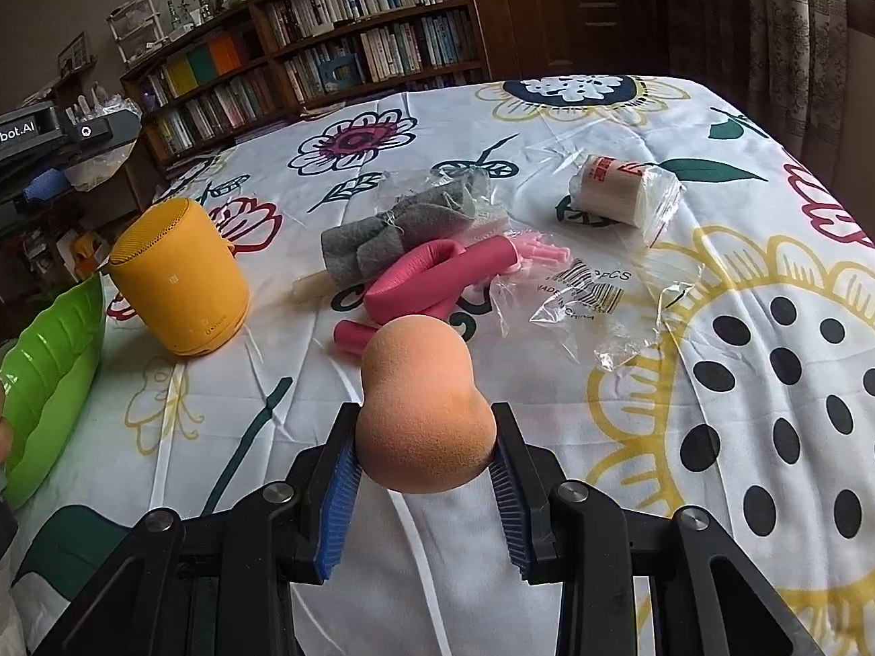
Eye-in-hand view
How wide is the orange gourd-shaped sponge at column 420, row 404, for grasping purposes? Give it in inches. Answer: Around 1.3 inches, I'd say.
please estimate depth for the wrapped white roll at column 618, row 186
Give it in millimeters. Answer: Approximately 208 millimeters.
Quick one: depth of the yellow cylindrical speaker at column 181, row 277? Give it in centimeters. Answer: Close to 19.4 centimeters.
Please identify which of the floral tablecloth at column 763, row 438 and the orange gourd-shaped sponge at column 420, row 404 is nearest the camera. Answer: The orange gourd-shaped sponge is nearer.
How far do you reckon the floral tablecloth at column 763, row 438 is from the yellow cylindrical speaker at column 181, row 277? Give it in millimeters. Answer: Close to 285 millimeters.
